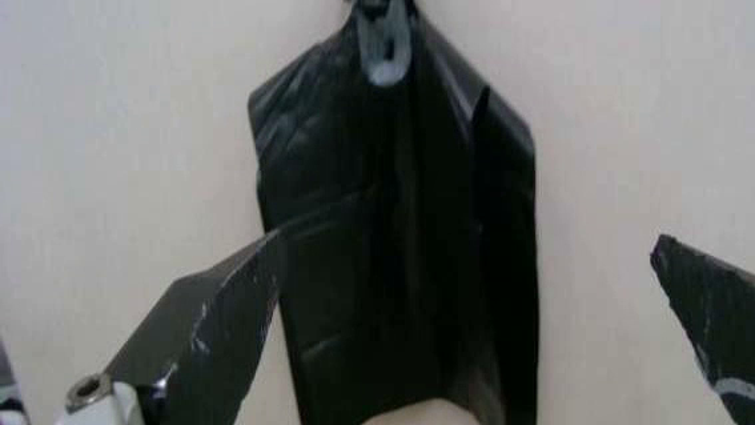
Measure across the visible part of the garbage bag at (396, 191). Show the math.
Physical span ≈ 27.8 cm
Edges: (260, 206), (534, 177)
Span in the image = √((534 - 260)² + (206 - 177)²) = 276 px
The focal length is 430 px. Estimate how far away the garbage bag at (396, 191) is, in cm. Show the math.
Depth = focal length × physical span / span in the image = 430 × 27.8 / 276 = 43.3 cm
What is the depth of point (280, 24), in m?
0.46
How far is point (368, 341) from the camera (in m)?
0.50
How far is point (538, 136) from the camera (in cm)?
46.1
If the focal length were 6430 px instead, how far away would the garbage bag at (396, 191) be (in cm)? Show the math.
Depth = focal length × physical span / span in the image = 6430 × 27.8 / 276 = 647.7 cm
